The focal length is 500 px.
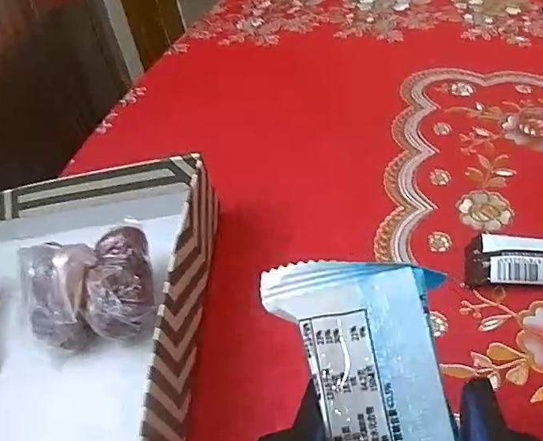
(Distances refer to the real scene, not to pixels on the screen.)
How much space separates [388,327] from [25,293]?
0.181m

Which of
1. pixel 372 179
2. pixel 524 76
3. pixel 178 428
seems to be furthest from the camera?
pixel 524 76

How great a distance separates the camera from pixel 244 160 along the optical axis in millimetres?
290

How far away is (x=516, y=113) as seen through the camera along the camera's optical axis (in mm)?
273

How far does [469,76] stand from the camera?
1.020 ft

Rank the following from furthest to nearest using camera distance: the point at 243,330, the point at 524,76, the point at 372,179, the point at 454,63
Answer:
the point at 454,63 > the point at 524,76 > the point at 372,179 > the point at 243,330

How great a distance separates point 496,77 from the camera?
0.305m

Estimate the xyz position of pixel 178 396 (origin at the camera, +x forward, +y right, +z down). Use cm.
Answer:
(17.6, -3.7, 6.4)

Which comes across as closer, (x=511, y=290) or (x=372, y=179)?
(x=511, y=290)

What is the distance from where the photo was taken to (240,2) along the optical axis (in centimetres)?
48.6

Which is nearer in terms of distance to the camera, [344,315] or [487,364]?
[344,315]

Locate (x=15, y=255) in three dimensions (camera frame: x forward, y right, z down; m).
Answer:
(0.277, -0.161, 0.017)

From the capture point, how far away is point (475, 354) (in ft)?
0.575

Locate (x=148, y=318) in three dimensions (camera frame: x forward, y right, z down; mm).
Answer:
(221, -58, 43)

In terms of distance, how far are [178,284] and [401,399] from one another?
4.52 inches

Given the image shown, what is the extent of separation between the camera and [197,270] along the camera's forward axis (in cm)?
21.5

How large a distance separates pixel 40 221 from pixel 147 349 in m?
0.121

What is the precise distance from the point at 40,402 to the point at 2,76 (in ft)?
1.367

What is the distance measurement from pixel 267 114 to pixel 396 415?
250 mm

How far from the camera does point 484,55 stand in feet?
1.075

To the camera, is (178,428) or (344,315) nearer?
(344,315)

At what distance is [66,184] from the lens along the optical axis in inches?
10.12

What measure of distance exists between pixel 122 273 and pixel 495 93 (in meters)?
0.249
